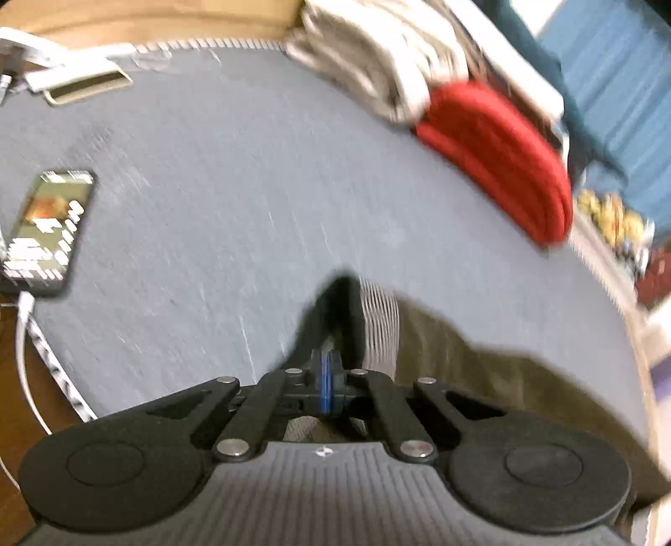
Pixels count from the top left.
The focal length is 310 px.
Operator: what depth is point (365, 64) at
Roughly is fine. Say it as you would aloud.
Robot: Seventy-nine centimetres.
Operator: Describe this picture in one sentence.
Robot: A black gripper points at a dark cloth on a grey padded surface, with a lit phone on the left and folded fabrics, including a red one, at the top right.
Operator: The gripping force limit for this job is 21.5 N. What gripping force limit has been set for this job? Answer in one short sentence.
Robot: The gripping force limit is 21.5 N.
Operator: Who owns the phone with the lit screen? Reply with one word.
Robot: Unknown
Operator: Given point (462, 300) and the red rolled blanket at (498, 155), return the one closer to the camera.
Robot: Point (462, 300).
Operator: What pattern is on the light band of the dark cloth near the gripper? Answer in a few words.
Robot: Thin dark stripes
